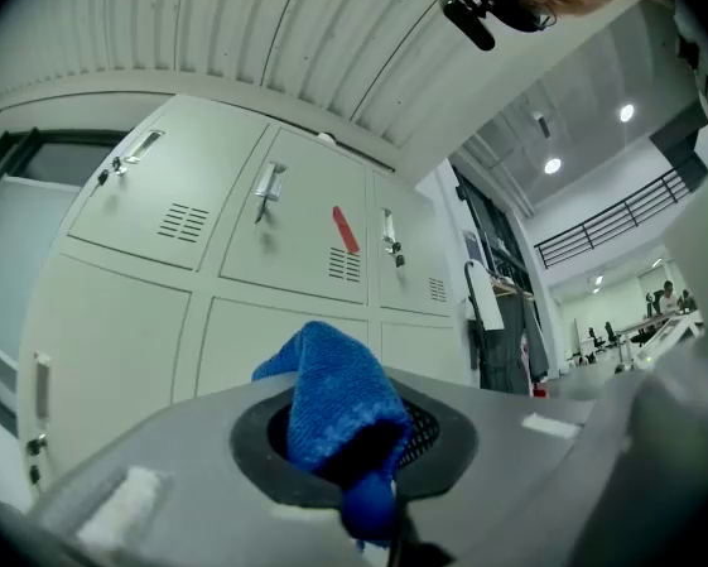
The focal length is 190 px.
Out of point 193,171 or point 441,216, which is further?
point 441,216

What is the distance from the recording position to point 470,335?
1.25 m

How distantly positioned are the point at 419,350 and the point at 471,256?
1.69 metres

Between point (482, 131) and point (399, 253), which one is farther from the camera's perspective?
point (482, 131)

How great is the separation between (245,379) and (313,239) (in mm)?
252

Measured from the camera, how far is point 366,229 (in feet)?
1.39

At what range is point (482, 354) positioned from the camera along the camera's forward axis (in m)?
0.86

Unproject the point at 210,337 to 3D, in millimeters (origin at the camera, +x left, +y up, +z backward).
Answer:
(185, -72, -206)

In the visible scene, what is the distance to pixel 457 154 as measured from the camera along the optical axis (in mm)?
3307

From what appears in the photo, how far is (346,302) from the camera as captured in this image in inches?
13.27

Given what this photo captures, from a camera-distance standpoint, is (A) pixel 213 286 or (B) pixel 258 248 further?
(B) pixel 258 248

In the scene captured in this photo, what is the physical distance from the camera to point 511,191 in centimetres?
421.7

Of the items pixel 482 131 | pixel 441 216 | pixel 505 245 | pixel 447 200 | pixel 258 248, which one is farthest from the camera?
pixel 505 245

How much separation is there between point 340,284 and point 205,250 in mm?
226

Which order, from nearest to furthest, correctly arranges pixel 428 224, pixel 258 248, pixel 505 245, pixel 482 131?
pixel 258 248
pixel 428 224
pixel 482 131
pixel 505 245

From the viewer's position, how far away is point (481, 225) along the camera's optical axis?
297.8cm

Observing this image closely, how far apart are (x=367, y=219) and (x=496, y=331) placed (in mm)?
1138

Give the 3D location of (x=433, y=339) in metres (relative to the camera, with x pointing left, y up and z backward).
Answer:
(-0.191, -0.134, -0.435)

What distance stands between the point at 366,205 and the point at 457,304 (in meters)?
1.16

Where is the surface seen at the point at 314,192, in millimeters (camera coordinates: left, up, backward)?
(82, 193, -374)

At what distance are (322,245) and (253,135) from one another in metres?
0.31

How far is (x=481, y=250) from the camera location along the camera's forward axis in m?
1.92

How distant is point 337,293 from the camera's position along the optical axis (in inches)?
13.10
